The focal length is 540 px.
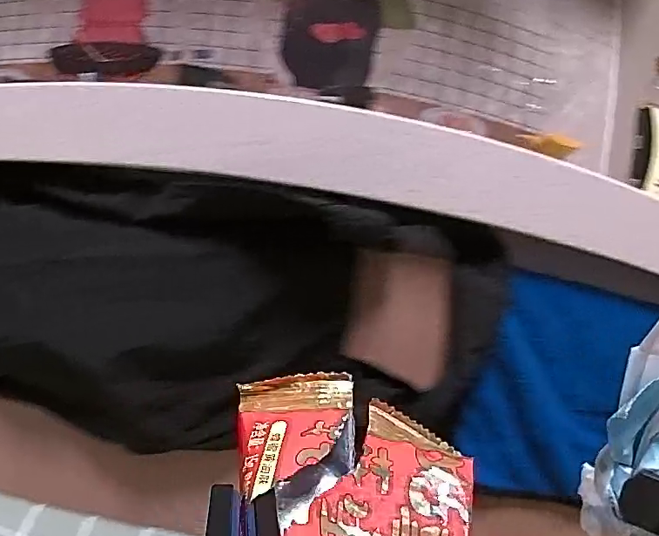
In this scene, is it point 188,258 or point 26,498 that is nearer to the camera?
point 188,258

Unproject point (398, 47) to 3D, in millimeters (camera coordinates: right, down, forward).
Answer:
(128, -382, 869)

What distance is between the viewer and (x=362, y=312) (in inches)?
14.04

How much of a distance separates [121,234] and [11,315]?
93mm

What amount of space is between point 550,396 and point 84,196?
0.351 m

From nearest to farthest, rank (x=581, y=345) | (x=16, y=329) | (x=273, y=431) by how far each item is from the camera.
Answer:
(x=273, y=431) → (x=16, y=329) → (x=581, y=345)

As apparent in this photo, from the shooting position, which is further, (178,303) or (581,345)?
(581,345)

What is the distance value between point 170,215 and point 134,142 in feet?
0.167

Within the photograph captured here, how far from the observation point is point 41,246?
315mm

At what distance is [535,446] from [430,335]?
0.405ft

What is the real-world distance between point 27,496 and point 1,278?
19.9cm

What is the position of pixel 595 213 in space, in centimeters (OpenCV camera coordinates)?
(18.1, -4.3, 33.0)

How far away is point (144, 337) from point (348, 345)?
0.135 m

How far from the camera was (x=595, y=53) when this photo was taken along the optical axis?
2.892 ft

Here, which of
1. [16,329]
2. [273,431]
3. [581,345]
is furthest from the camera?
[581,345]

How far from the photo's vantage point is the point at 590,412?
0.370m

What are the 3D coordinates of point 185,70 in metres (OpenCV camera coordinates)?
(-0.231, -0.347, 0.856)

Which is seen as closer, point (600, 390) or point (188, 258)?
point (188, 258)

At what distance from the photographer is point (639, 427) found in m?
0.156

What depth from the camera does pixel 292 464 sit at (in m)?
0.122

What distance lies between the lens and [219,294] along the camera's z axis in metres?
0.324

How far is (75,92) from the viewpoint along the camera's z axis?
29.5cm

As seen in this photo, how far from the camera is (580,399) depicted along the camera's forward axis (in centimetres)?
36.7
